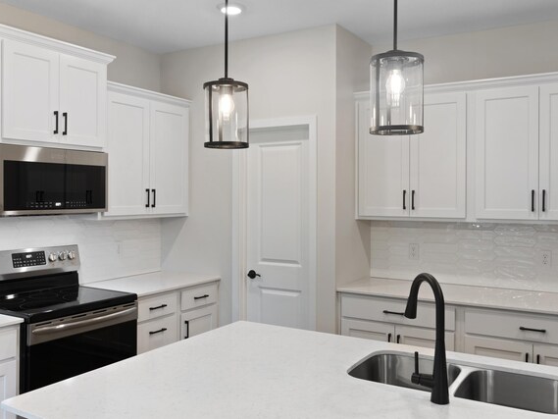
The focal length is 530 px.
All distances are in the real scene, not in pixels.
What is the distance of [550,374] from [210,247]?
2852mm

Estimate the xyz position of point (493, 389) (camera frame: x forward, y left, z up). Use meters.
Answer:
(1.92, -0.78, -0.65)

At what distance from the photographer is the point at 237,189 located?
4084 mm

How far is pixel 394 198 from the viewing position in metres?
3.78

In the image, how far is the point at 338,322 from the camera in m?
3.70

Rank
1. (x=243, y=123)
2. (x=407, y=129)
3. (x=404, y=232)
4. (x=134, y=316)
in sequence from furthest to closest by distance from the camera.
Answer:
(x=404, y=232)
(x=134, y=316)
(x=243, y=123)
(x=407, y=129)

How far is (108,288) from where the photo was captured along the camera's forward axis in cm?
365

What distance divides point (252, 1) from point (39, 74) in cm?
134

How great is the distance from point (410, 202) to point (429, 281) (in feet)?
7.11

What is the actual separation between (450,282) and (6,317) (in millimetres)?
2935

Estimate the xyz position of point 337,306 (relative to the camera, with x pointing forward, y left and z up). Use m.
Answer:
(3.70, -0.41, -0.68)

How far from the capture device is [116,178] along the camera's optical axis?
3.73 m

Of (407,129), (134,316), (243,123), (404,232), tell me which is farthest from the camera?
(404,232)

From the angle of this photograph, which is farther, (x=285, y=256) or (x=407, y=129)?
(x=285, y=256)

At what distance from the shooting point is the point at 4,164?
115 inches

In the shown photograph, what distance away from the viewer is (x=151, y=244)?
4.44 metres

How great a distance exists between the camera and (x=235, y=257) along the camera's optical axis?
4.10m

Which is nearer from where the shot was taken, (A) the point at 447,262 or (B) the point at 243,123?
(B) the point at 243,123

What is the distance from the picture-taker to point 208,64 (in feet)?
13.9

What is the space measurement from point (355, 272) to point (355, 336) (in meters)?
0.53

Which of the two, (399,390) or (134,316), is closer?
(399,390)

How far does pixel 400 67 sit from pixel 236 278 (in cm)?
270

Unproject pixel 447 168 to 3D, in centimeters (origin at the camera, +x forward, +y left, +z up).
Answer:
(359, -115, 28)
